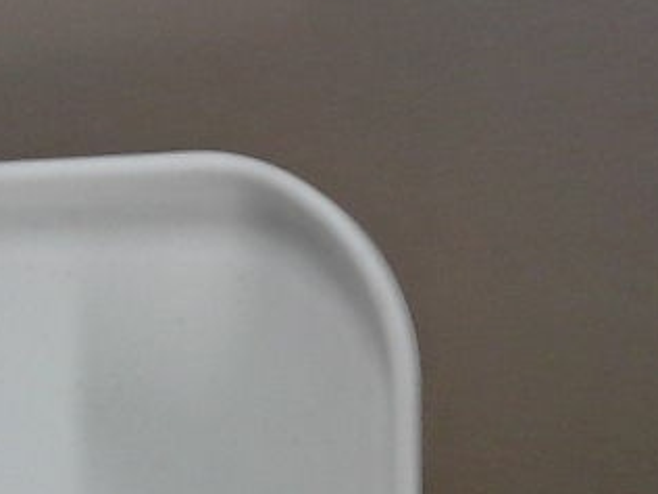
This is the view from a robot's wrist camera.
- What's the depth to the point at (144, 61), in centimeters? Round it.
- 23 centimeters
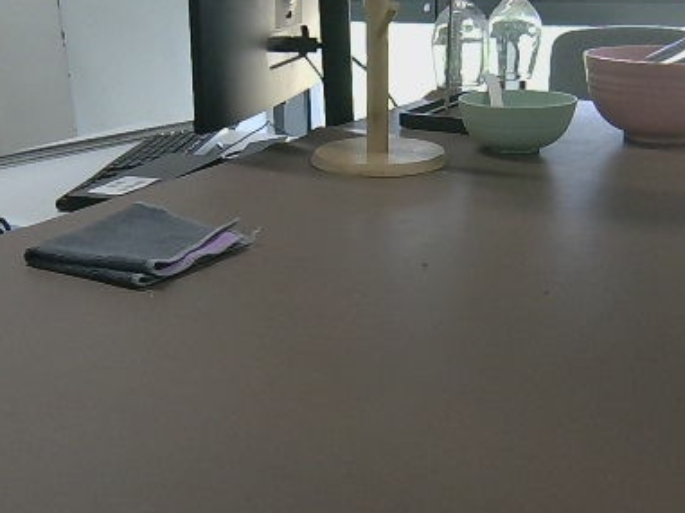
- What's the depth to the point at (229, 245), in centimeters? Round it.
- 64 centimeters
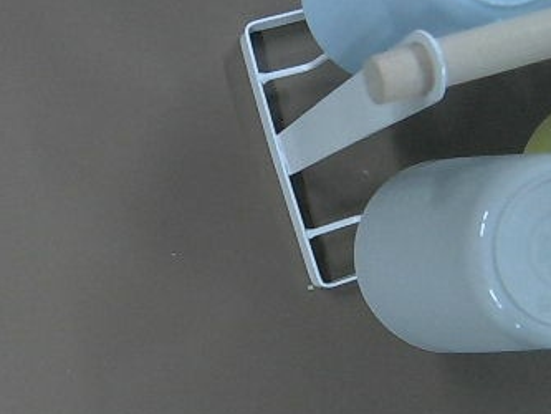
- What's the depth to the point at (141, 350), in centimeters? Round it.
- 36 centimeters
